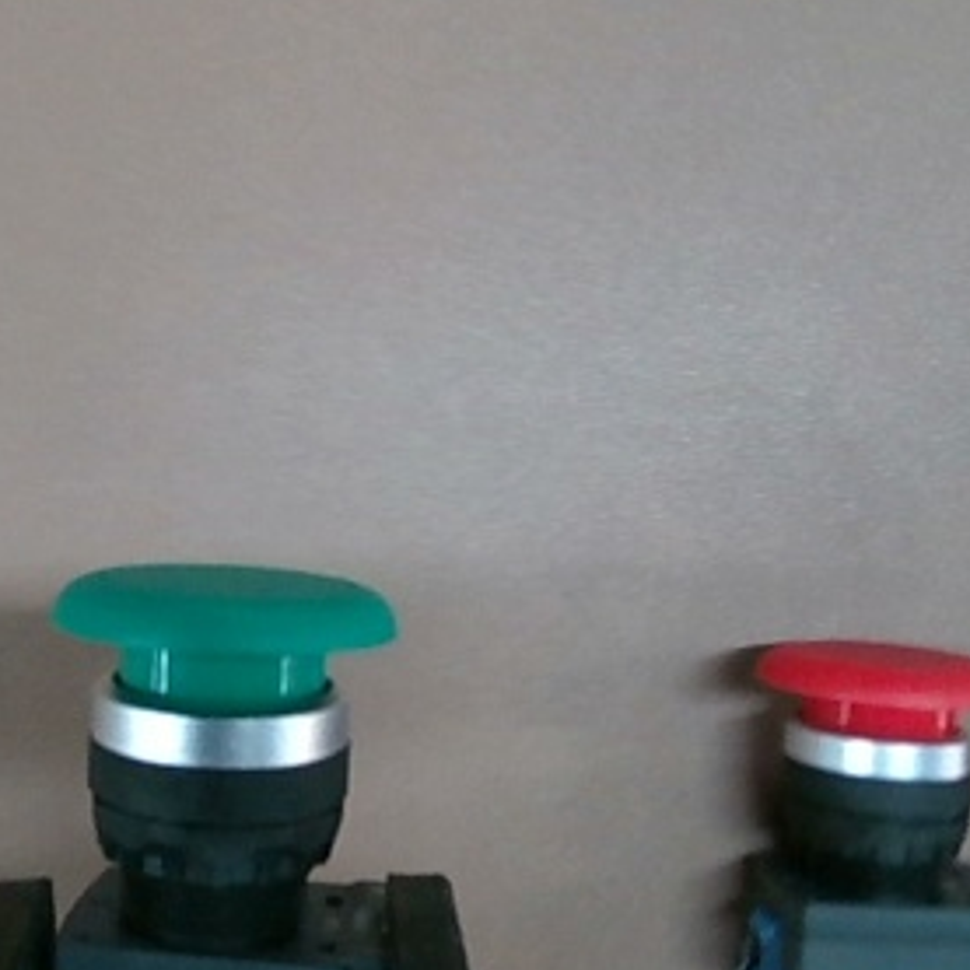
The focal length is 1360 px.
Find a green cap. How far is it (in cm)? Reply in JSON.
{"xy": [215, 635], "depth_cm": 14.1}
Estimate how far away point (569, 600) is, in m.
0.239
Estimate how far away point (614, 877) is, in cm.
23.7
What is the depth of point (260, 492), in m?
0.241
